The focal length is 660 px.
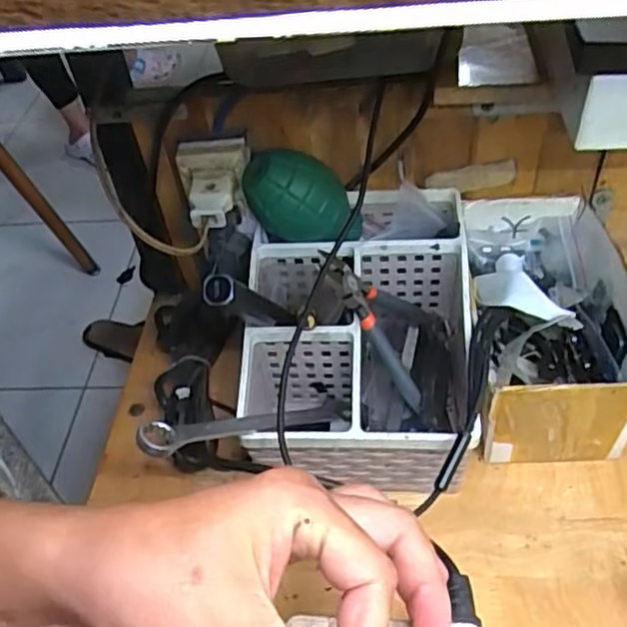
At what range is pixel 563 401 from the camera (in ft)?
1.283

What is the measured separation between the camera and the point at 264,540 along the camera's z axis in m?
0.229

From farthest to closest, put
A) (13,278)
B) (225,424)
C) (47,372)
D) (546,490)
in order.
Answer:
(13,278), (47,372), (546,490), (225,424)

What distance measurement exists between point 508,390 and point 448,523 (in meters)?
0.105

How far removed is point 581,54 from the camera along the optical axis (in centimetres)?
30.1

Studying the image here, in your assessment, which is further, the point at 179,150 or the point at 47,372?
the point at 47,372

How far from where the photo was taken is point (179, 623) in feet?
0.707

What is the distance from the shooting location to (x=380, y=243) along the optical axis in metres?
0.455

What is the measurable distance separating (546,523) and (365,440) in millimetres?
136

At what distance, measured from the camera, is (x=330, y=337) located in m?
0.435

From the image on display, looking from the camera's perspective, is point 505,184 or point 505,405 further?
point 505,184

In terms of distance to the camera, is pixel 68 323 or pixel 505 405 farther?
pixel 68 323

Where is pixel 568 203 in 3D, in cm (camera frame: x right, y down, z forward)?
(18.6, -8.0, 47.9)

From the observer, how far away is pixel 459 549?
16.45 inches

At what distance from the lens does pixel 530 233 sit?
0.504 meters

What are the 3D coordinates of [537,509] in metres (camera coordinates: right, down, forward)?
(0.147, 0.128, 0.430)

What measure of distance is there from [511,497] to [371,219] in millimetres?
224

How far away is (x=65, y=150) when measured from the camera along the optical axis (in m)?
1.972

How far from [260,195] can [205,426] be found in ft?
0.526

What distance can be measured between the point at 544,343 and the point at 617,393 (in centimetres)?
7.4

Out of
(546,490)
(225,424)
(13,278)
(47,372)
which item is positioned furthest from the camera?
(13,278)

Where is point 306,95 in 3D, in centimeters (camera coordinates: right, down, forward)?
(-0.5, -14.3, 43.1)

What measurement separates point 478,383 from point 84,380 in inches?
49.52
